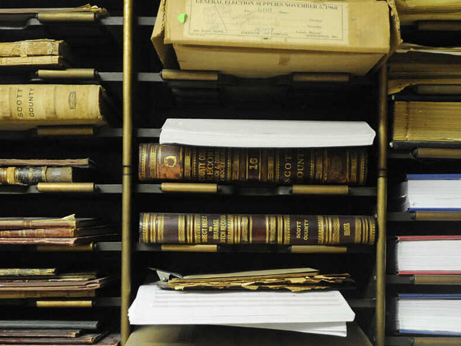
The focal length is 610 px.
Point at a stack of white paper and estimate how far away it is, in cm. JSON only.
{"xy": [243, 309], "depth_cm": 110.3}
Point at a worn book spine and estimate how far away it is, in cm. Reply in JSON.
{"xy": [255, 229], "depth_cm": 118.9}
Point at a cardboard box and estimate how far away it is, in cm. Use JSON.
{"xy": [274, 34], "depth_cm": 104.1}
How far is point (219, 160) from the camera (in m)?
1.200
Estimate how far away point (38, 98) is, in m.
1.179
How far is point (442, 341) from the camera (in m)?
1.234
